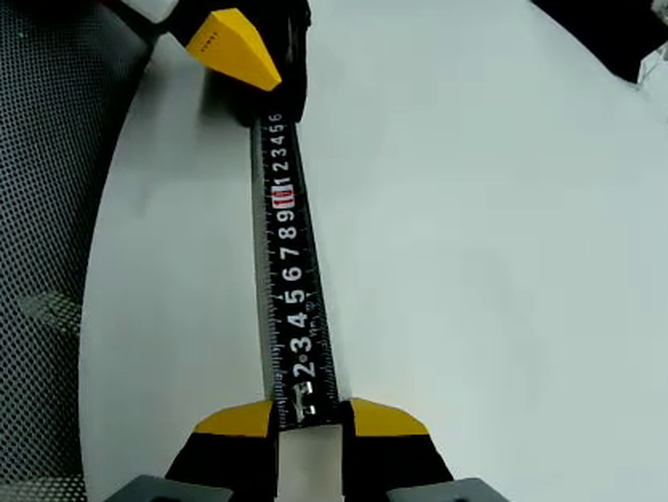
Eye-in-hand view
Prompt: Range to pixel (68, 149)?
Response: In camera coordinates, pixel (68, 149) has a depth of 0.173 meters.

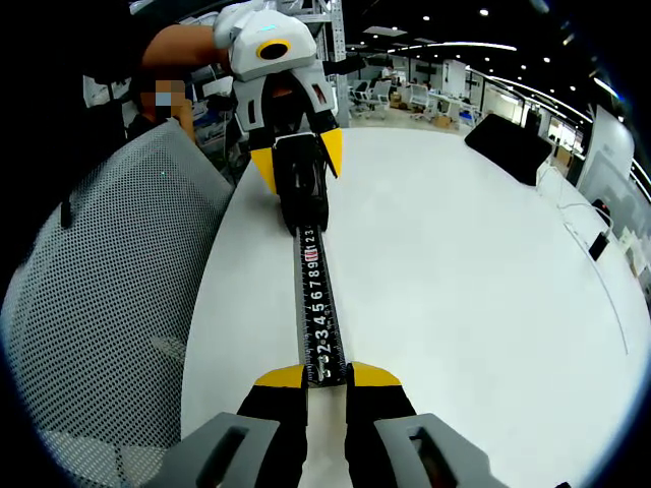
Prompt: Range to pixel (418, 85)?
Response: In camera coordinates, pixel (418, 85) has a depth of 2.711 meters.

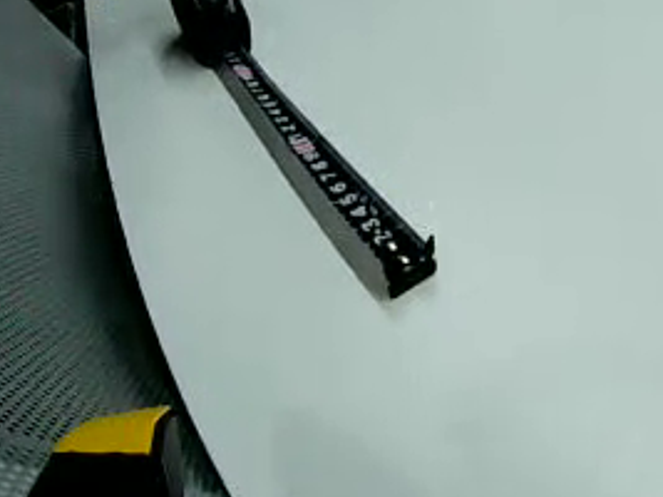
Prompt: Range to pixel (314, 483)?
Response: In camera coordinates, pixel (314, 483) has a depth of 0.188 meters.

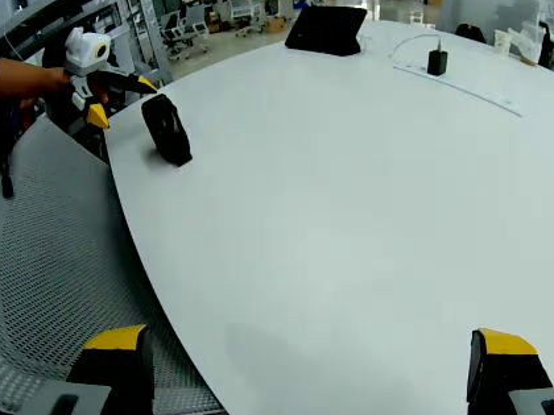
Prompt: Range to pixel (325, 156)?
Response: In camera coordinates, pixel (325, 156) has a depth of 0.328 meters.

